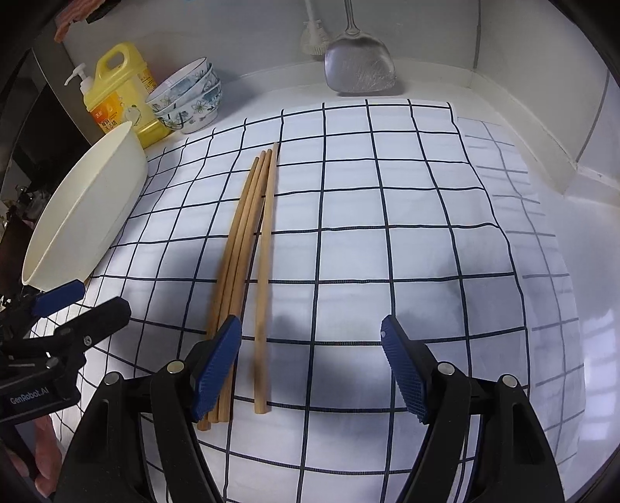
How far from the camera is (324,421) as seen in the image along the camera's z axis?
0.362 ft

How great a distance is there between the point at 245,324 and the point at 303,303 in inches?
1.56

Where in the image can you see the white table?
[581, 232]

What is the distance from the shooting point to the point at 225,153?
0.780 feet

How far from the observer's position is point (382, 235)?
156 mm

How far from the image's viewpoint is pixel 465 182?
164mm

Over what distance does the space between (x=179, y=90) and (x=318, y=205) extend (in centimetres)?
26.4

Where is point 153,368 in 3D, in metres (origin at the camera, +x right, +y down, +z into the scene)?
(-0.119, 0.078, 0.138)

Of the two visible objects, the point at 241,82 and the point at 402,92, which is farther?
the point at 241,82

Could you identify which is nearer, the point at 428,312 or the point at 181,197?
the point at 428,312

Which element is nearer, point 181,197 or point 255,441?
point 255,441

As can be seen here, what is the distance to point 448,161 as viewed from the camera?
17.9 cm

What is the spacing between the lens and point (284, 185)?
0.195 m

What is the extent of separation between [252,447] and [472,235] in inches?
7.85

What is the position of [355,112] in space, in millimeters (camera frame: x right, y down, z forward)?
(46, -160, 212)

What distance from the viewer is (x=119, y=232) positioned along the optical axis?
21.9 centimetres

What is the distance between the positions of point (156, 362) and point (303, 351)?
0.113 metres

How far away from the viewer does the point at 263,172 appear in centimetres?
20.4
